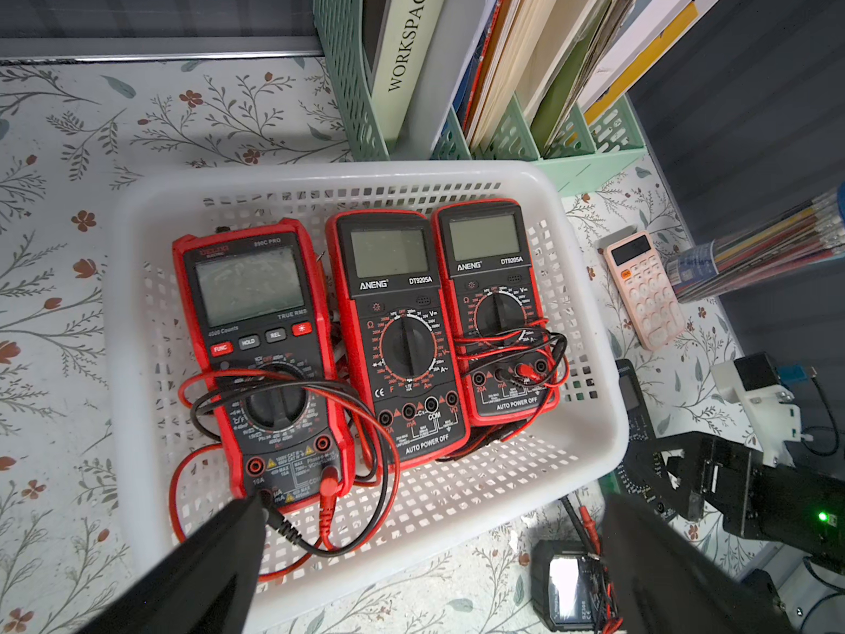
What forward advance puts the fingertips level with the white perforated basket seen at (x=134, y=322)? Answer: Approx. 12.8 cm
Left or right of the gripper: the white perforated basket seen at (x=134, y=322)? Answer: Left
